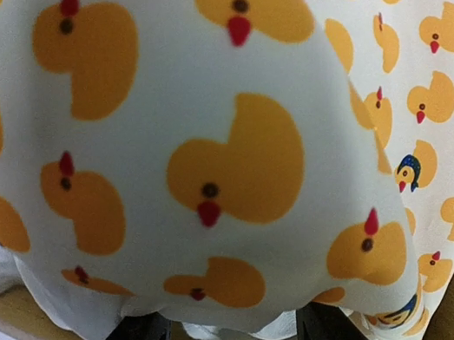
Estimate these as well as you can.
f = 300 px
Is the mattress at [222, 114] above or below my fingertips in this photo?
In the photo, the mattress at [222, 114] is above the fingertips.
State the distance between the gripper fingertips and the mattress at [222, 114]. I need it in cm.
Estimated at 6.8 cm.
